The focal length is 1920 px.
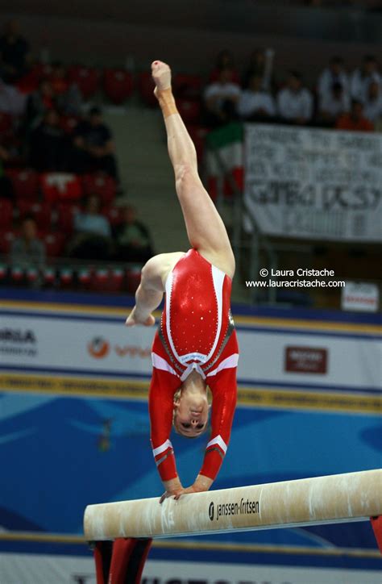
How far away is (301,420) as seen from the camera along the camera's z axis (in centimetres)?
1750

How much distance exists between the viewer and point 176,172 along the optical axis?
999cm

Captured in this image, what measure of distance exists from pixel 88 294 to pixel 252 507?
29.7 feet

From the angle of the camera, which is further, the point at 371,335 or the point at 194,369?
the point at 371,335

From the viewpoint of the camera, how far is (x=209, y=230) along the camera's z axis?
32.3 ft

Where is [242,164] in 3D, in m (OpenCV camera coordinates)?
(0.50, -1.23, 18.70)

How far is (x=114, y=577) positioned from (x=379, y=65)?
17.5m

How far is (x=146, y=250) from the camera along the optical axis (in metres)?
17.0

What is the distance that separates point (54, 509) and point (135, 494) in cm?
72

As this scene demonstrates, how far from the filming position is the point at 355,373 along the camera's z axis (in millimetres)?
17766

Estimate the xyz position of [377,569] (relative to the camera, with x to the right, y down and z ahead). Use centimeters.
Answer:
(169, 250, 1741)

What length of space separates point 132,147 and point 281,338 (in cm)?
515

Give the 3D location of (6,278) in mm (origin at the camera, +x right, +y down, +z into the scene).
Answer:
(-1581, -114, 16516)

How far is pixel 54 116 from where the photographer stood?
19547 mm

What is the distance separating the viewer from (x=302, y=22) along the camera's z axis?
27859 mm

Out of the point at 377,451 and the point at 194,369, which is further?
the point at 377,451

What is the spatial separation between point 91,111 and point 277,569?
228 inches

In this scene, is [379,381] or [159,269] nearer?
[159,269]

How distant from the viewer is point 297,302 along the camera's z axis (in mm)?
17578

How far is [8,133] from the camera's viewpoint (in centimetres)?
2078

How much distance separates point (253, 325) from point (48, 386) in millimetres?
1979
